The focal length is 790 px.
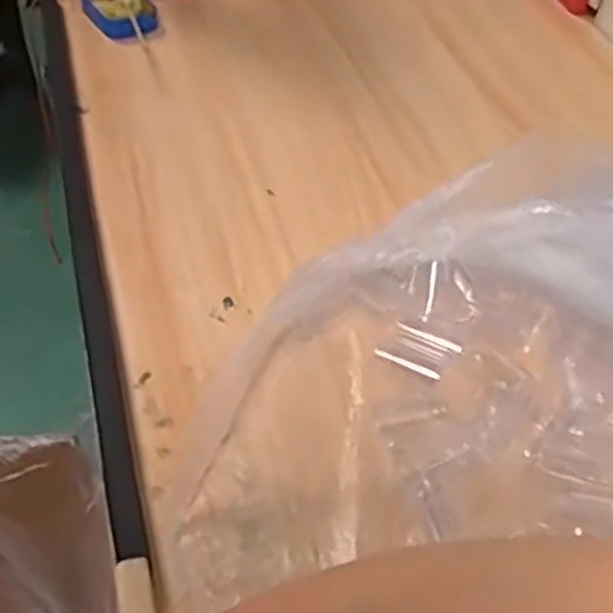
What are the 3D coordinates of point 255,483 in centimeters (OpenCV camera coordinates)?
(-3.6, 12.7, 56.1)

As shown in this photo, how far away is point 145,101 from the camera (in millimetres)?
861

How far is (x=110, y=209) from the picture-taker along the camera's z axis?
72.8 cm

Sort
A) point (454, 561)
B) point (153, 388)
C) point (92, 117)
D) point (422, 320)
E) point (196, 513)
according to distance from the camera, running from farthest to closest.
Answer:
point (92, 117)
point (422, 320)
point (153, 388)
point (196, 513)
point (454, 561)

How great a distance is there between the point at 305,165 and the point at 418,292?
0.22 metres

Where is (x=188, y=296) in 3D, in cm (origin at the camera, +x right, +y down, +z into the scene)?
(-10.0, -0.9, 67.0)

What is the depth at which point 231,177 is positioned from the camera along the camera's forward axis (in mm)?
796

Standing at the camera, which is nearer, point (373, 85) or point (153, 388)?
point (153, 388)

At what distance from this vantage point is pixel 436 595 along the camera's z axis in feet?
0.96

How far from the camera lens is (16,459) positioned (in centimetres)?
61.2

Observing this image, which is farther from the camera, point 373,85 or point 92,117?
point 373,85

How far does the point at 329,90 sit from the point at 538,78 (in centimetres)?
26.1

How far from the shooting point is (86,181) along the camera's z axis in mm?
759

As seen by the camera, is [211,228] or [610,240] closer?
[610,240]

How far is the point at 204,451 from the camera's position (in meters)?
0.57

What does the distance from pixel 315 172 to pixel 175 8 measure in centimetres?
33.7

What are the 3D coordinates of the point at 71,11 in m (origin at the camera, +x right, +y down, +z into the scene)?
(-0.277, -0.347, 0.949)

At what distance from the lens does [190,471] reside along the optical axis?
0.56m

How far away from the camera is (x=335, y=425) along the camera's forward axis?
0.60 m

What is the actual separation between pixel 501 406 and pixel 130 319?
30.4cm

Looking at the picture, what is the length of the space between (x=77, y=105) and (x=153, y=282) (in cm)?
27.6

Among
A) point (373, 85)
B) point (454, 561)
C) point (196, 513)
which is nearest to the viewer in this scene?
point (454, 561)

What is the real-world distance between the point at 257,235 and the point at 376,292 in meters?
0.13
